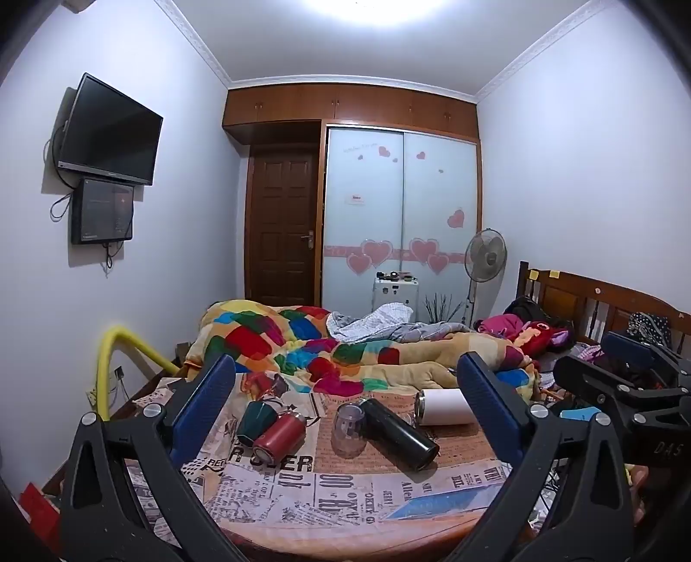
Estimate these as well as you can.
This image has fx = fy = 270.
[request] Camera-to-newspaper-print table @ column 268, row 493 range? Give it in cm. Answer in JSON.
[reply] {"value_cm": 32.7}
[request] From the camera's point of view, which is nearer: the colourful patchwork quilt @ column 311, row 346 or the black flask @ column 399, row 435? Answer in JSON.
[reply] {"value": "black flask"}
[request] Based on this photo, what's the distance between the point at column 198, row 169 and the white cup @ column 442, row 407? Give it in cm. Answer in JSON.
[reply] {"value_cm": 231.4}
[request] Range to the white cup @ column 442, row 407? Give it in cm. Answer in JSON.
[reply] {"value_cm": 48.3}
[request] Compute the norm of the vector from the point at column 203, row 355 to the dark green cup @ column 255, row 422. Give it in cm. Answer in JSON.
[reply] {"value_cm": 57.4}
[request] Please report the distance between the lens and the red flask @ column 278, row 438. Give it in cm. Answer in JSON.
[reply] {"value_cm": 41.5}
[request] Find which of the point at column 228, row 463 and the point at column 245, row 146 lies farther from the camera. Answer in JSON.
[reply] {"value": "point at column 245, row 146"}
